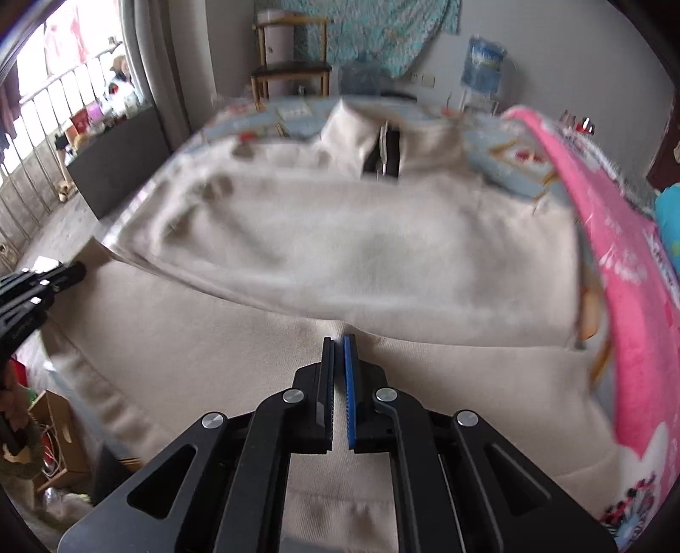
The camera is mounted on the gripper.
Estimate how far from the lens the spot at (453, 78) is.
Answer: 1280 millimetres
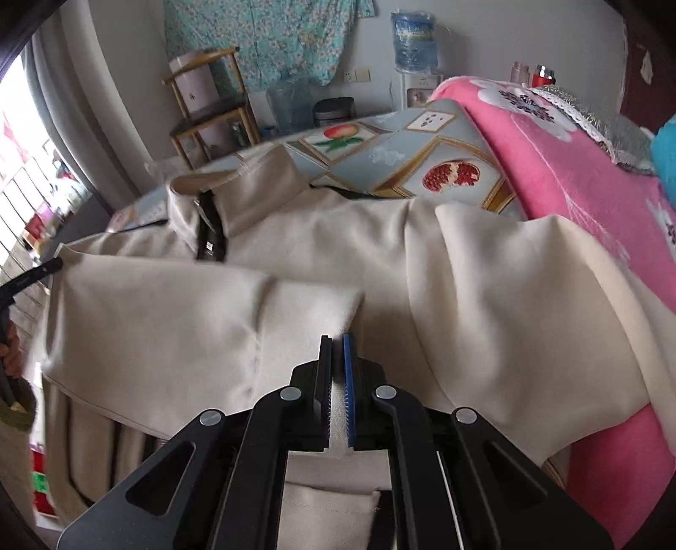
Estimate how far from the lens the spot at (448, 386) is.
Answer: 127 millimetres
